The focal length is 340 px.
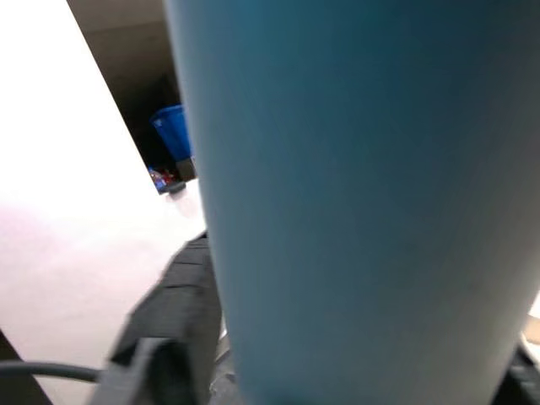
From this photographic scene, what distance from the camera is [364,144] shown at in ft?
0.158

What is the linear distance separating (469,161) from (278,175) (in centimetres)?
2.9

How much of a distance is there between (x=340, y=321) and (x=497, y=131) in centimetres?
4.2

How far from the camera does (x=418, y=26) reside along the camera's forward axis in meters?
0.054

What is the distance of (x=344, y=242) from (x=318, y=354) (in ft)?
0.082

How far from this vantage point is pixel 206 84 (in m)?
0.061

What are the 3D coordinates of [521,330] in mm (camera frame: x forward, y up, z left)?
(64, -25, -47)

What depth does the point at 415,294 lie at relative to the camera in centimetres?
5.3

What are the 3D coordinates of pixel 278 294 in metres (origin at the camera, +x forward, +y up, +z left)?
(0.061, -0.017, -0.001)

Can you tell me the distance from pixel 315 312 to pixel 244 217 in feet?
0.077

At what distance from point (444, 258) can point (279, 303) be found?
0.094 ft

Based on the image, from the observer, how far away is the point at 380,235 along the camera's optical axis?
51mm

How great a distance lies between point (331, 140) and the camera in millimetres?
48

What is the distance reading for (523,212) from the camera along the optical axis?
5.3 cm

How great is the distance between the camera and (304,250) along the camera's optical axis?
5.3cm

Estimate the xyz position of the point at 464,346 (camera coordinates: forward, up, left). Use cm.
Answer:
(6.0, -2.6, -3.4)

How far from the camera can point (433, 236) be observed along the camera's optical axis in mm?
51
